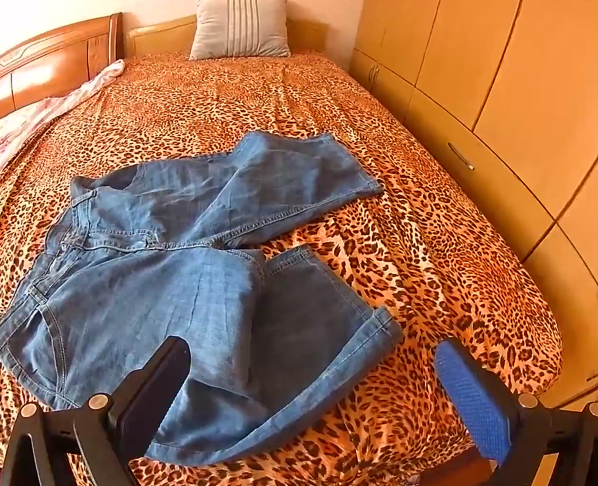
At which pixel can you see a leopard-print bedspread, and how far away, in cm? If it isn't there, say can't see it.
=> [423, 221], 48.6 centimetres
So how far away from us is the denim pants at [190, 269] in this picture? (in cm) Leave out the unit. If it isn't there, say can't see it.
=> 33.2
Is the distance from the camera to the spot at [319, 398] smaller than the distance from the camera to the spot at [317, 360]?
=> yes
